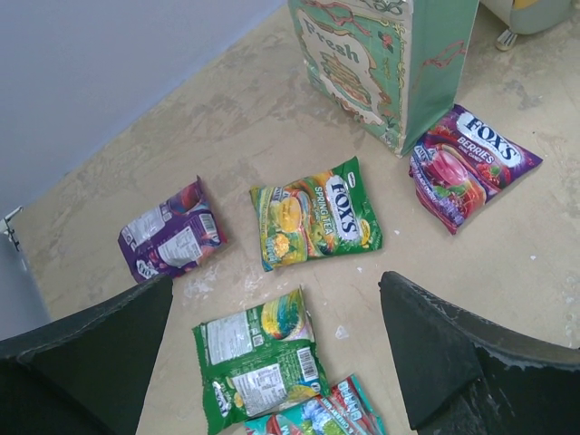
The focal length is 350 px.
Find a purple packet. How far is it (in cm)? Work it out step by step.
Position in the image: (172, 237)
Edges: (129, 267), (211, 212)
Span in the image = √((211 - 129)² + (267 - 212)²) = 99 px
Real span ≈ 15.0 cm
Depth = focal length × real span / span in the image = 350 × 15.0 / 99 = 53.0 cm
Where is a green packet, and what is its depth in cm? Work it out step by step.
Position in the image: (260, 366)
Edges: (202, 381), (314, 341)
Span in the image = √((314 - 202)² + (381 - 341)²) = 119 px
Real span ≈ 15.4 cm
Depth = focal length × real span / span in the image = 350 × 15.4 / 119 = 45.3 cm
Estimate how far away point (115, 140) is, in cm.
64.3
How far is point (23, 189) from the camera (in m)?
0.629
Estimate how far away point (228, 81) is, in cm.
63.3
